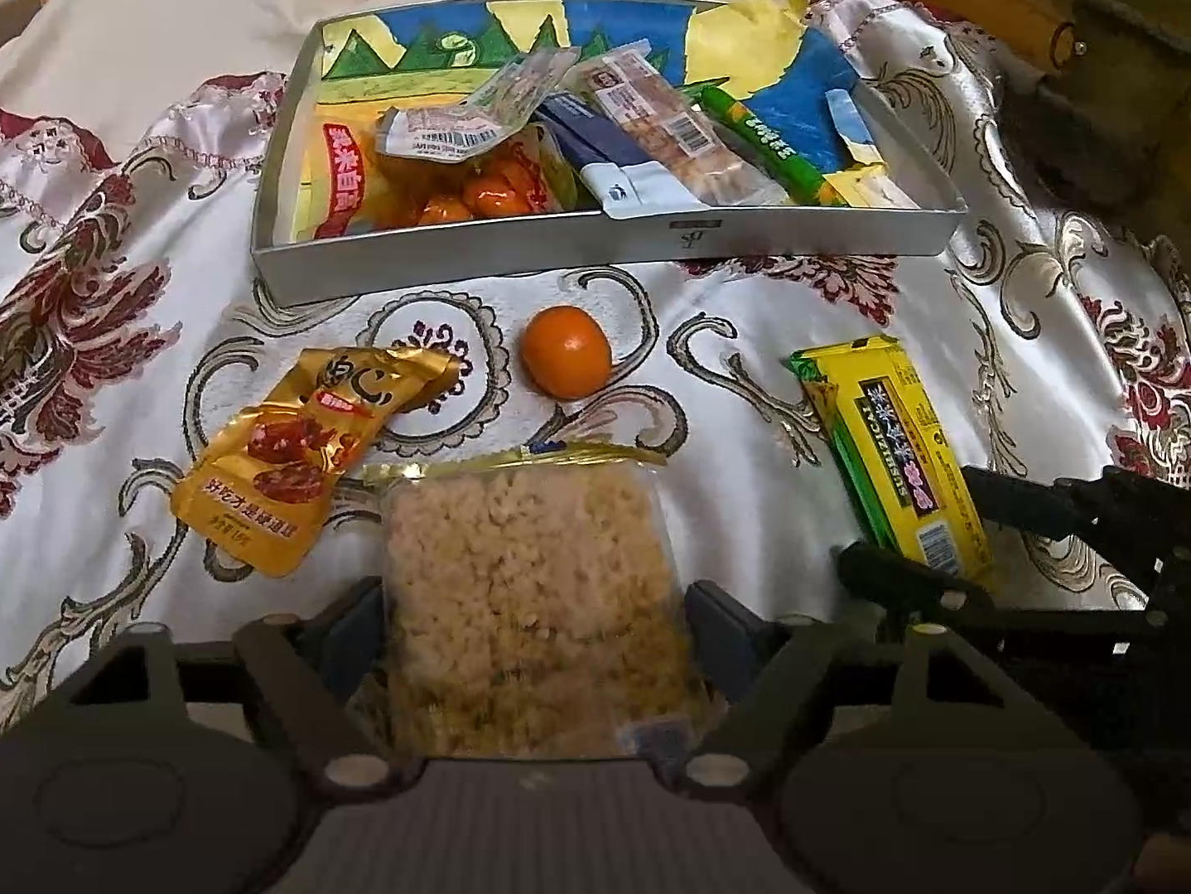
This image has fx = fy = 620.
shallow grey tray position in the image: (617, 242)
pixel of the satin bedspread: (79, 217)
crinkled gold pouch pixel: (302, 449)
